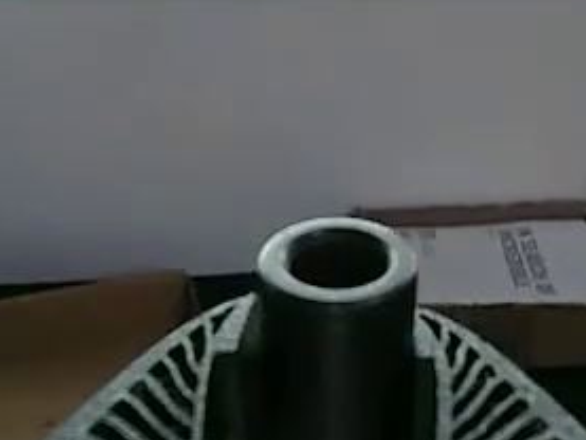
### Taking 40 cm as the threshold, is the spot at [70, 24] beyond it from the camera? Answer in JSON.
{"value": true}

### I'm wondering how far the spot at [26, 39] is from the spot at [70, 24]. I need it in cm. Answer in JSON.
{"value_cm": 2.9}

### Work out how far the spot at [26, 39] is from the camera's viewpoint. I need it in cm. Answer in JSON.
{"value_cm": 60.3}

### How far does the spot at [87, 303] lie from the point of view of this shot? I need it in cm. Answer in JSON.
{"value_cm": 61.0}

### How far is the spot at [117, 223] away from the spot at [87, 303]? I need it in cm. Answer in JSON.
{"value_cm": 8.2}

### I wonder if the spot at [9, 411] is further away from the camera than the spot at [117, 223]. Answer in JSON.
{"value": false}

